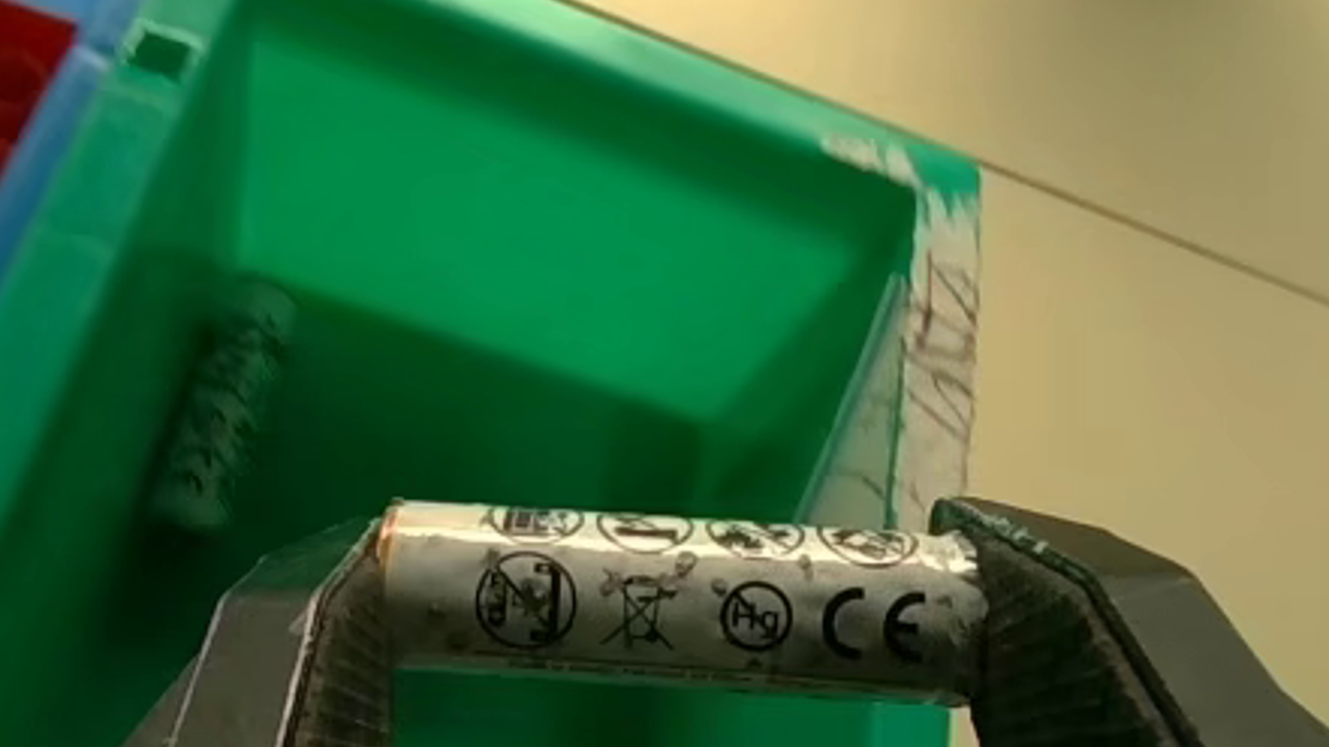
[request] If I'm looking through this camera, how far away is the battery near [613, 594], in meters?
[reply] Around 0.09 meters.
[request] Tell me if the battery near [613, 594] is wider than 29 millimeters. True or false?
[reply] False.
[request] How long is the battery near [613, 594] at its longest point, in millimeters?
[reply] Around 45 millimeters.
